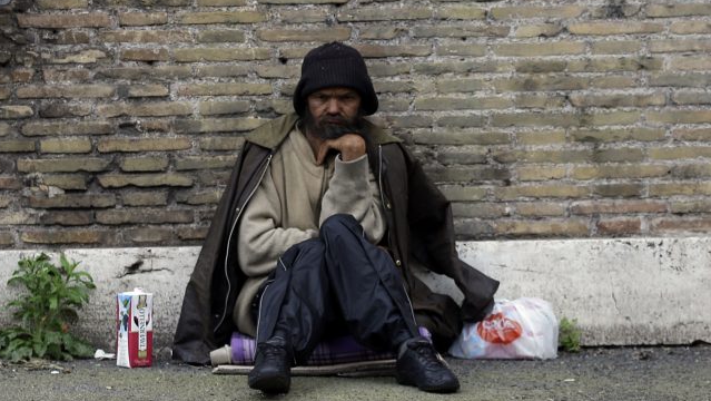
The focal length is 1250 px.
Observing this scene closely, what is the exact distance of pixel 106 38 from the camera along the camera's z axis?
20.4ft

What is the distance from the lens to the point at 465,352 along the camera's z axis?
6076mm

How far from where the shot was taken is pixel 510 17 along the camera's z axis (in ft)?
20.5

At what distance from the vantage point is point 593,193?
6.30 meters

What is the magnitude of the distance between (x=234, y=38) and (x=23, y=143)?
117 centimetres

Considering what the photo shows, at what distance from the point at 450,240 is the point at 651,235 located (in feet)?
3.46

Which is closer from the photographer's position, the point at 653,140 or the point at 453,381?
the point at 453,381

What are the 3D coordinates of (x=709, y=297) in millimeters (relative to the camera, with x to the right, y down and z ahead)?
(1762, 485, 6233)

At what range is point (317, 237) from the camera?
5651mm

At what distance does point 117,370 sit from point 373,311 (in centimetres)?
132

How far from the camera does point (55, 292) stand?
19.7ft

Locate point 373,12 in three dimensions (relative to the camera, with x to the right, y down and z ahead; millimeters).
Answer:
(89, -932, 6227)

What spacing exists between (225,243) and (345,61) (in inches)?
40.4

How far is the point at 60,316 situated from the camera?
6.15 meters

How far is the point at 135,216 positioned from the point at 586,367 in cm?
234

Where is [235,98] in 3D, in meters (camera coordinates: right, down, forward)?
(-0.60, -0.51, 6.25)

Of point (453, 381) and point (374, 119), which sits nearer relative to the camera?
point (453, 381)

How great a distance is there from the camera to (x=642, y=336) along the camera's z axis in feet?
20.6

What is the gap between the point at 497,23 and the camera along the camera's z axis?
6247 mm

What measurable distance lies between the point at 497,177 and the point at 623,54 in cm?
88

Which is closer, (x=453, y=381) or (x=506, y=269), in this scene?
(x=453, y=381)
